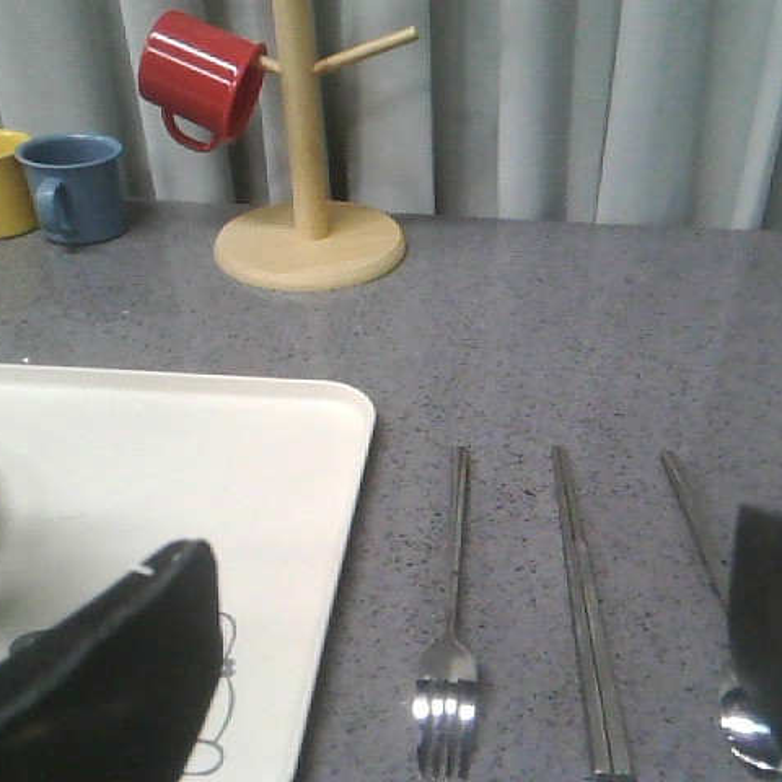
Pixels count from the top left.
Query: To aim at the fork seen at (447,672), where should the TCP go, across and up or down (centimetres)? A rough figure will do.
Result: Left 1 centimetre and down 16 centimetres
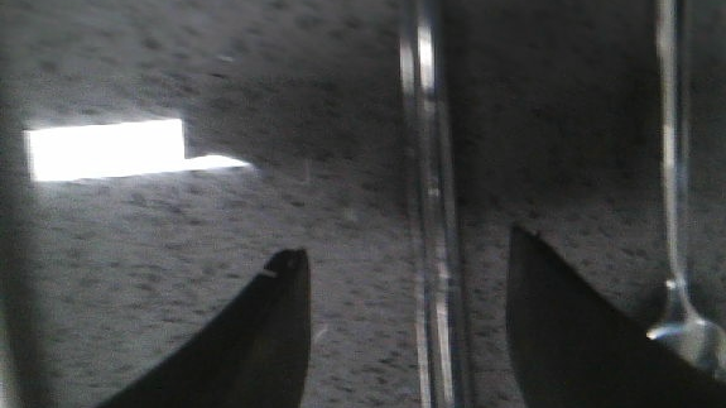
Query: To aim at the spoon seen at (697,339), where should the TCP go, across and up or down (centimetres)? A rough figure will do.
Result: Right 8 centimetres and down 5 centimetres
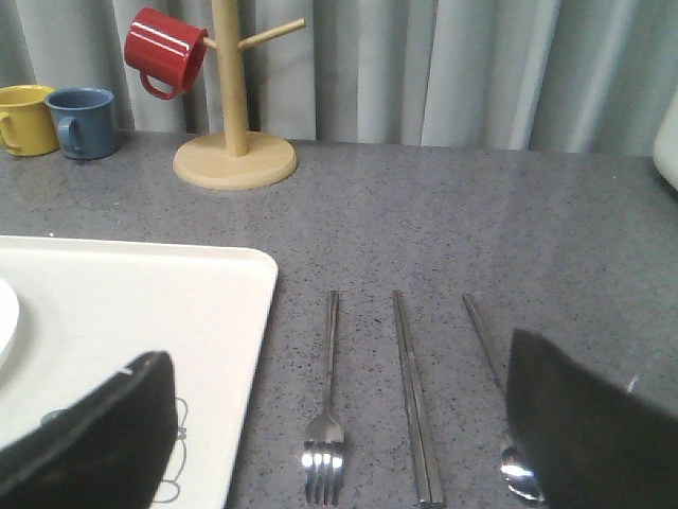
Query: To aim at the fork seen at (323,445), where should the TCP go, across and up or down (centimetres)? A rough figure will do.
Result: Left 1 centimetre and down 16 centimetres
